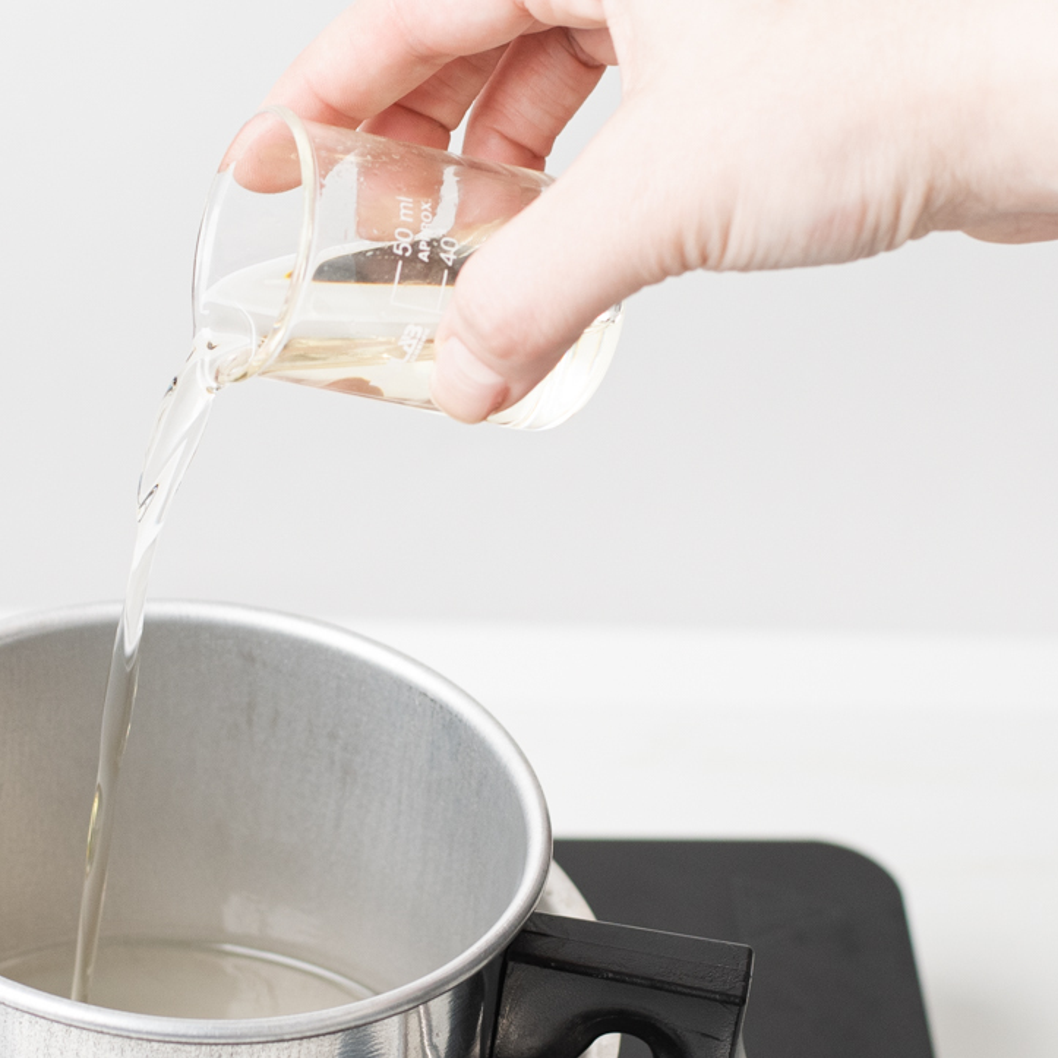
Now find how far the glass beaker near (357, 264) is from pixel (40, 161). 225 mm
Which is further off, pixel (569, 997) or pixel (40, 161)? pixel (40, 161)
Please tell me the depth of the glass beaker as seen from the camera. 606 mm
Pixel (163, 135) is less than 1400 mm from camera, true? (yes/no) yes
How far into the scene is pixel (125, 183), counting from the camera? 818 mm
Distance of pixel (569, 997) relative to pixel (163, 135)? 318 mm
